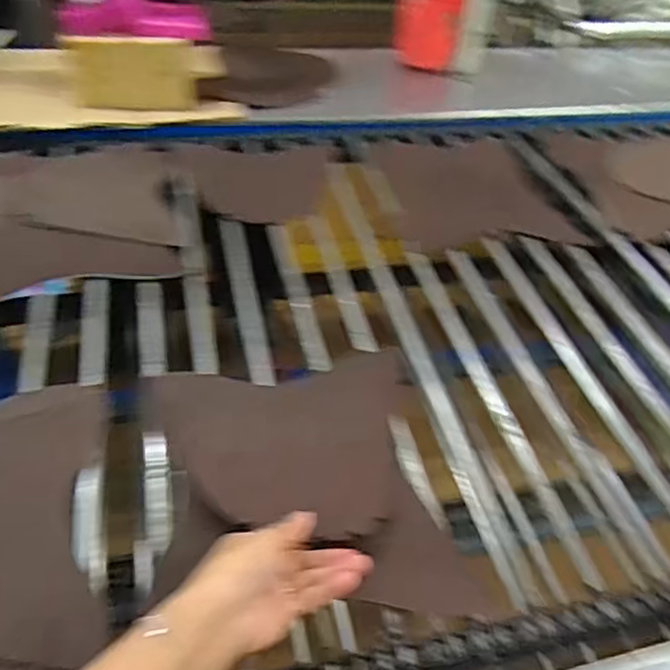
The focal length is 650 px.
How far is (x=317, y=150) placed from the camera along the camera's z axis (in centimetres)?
103.0

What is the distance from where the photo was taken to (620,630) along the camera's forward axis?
51.0 centimetres

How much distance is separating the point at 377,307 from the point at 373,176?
311 millimetres

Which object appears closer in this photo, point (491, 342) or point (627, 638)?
point (627, 638)

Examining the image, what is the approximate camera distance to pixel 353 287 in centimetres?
78.9

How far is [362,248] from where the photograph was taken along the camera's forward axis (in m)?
0.853

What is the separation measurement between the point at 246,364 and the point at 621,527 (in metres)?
0.394

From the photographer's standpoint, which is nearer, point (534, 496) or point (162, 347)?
point (534, 496)

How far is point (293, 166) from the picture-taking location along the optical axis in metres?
0.990

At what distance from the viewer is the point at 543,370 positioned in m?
0.709

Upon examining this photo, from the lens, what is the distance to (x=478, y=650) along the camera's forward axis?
19.19 inches

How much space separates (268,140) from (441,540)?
2.321 ft

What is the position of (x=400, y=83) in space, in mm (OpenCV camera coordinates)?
(133, -508, 1308)

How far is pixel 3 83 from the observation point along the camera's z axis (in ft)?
3.266

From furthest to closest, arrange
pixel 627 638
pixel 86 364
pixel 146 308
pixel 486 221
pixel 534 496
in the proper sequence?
pixel 486 221 → pixel 146 308 → pixel 86 364 → pixel 534 496 → pixel 627 638

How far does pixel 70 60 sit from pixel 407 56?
0.636 meters

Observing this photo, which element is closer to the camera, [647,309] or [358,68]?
[647,309]

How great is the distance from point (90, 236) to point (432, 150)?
542 mm

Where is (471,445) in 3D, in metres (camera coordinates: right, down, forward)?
(0.135, 0.109, 0.638)

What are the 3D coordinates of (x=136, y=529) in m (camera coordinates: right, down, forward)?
(-0.164, 0.161, 0.536)

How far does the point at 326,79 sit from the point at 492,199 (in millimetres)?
499

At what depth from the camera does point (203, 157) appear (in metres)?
0.977

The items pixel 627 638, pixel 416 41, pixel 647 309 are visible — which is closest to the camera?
pixel 627 638
